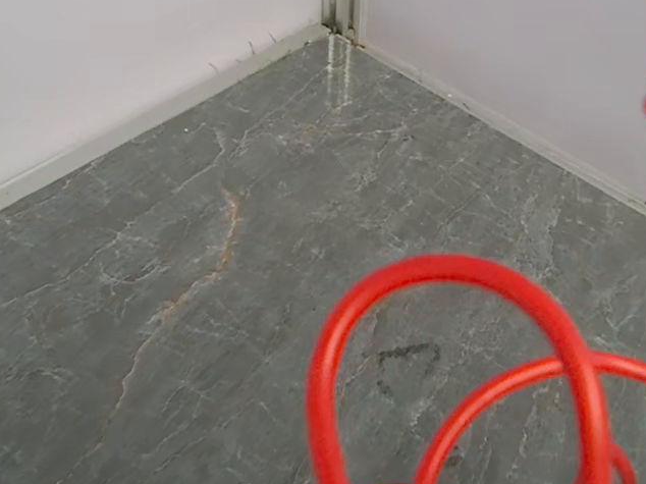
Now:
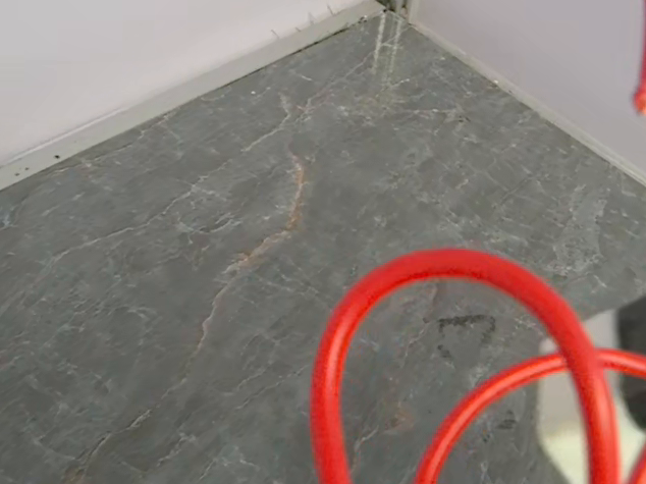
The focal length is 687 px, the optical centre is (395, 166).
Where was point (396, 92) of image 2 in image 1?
[338, 115]
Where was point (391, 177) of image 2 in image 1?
[331, 205]
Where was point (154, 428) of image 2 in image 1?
out of view
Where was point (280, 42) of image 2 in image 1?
[218, 75]
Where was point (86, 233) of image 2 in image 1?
[2, 294]
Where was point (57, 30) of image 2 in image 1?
out of view
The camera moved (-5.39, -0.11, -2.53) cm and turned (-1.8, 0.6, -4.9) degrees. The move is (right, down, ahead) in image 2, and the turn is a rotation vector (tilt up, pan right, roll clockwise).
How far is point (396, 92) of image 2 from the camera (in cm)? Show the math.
In image 1: (338, 115)
Lens distortion: small
Without the rotation = (338, 115) rotated by (1.8, -0.6, 4.9) degrees = (336, 88)
Parallax in x = 336 − 396 = -60 px
Pixels from centre = 336 − 395 = -59 px
Depth = (focal length × move right − pixels from centre × move ahead) ÷ parallax = (687 × (-5.39) − (-59) × (-2.53)) ÷ (-60) = (-3702.93 − 149.27) ÷ (-60) = -3852.2 ÷ (-60) = 64.2 cm
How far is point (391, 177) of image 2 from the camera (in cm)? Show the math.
In image 1: (331, 205)
Lens distortion: small
Without the rotation = (331, 205) rotated by (1.8, -0.6, 4.9) degrees = (322, 178)
Parallax in x = 322 − 391 = -69 px
Pixels from centre = 322 − 395 = -73 px
Depth = (focal length × move right − pixels from centre × move ahead) ÷ parallax = (687 × (-5.39) − (-73) × (-2.53)) ÷ (-69) = (-3702.93 − 184.69) ÷ (-69) = -3887.62 ÷ (-69) = 56.3 cm
